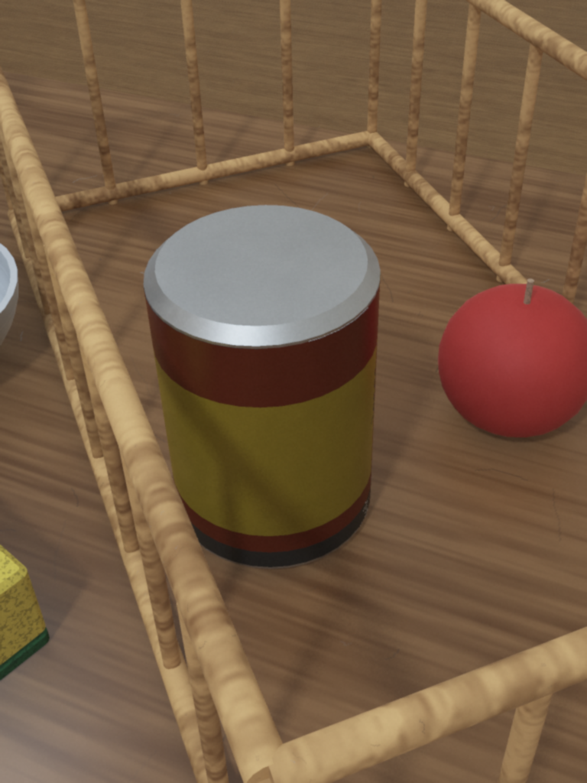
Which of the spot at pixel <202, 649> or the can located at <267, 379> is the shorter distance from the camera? spot at pixel <202, 649>
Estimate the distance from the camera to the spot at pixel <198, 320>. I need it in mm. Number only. 276
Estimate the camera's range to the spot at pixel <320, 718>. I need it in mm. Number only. 301
